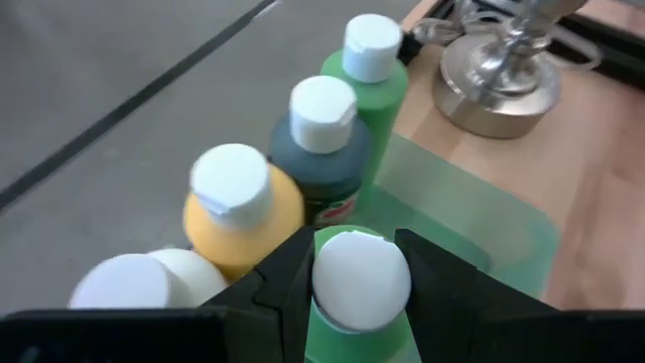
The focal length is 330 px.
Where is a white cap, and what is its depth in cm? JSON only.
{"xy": [373, 31], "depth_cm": 15.7}
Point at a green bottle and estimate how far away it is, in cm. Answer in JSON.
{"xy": [346, 341], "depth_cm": 10.0}
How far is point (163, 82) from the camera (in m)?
1.529
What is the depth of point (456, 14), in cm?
41.0
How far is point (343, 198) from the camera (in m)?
0.166
